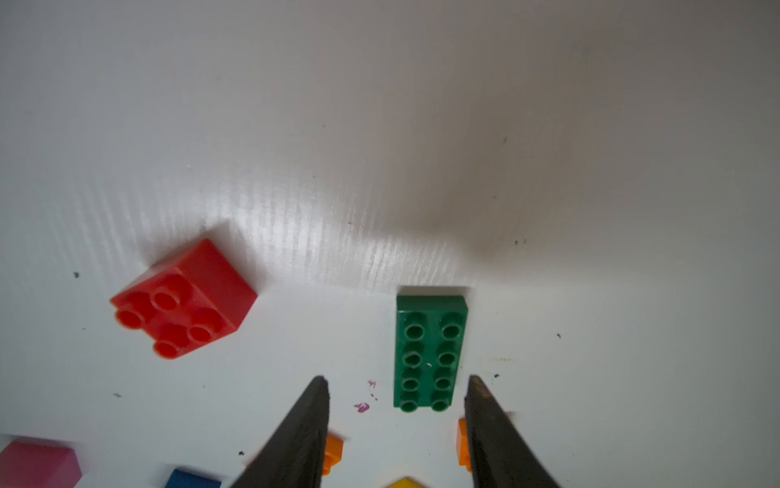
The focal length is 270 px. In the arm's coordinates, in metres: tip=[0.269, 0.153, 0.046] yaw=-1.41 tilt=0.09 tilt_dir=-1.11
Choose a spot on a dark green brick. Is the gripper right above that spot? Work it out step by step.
Dark green brick: at (430, 351)
Where the gripper would land: (388, 312)
Error right in the picture ≈ 0.019 m
Error up in the picture ≈ -0.013 m
Picture right, in the arm's axes = (cos(yaw), sin(yaw)) = (cos(-1.41), sin(-1.41)) = (0.160, -0.987)
Picture up, in the arm's axes = (-sin(yaw), cos(yaw)) = (0.987, 0.160)
Move = error right × picture right + error up × picture up = 0.019 × (0.160, -0.987) + (-0.013) × (0.987, 0.160) = (-0.010, -0.021) m
Goal = tip + move = (0.269, 0.153) + (-0.010, -0.021) = (0.259, 0.132) m
Distance to move = √((-0.010)² + (-0.021)²) = 0.023 m
Lined up (within 0.02 m)? 0.023 ≥ 0.02, so no
